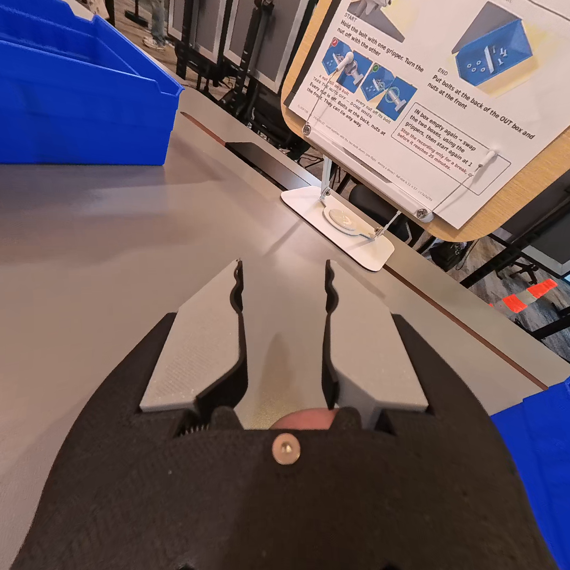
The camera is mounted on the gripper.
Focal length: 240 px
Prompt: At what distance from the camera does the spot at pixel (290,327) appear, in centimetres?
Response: Around 25.0 cm.

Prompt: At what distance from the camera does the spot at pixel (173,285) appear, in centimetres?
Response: Around 22.5 cm.

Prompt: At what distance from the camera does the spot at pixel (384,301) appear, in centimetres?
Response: Around 35.7 cm.

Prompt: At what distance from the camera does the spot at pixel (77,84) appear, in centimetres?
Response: Around 22.0 cm.

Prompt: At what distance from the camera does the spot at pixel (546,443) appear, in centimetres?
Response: Around 20.2 cm.

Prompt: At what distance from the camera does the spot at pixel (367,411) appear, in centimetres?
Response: Around 6.4 cm.

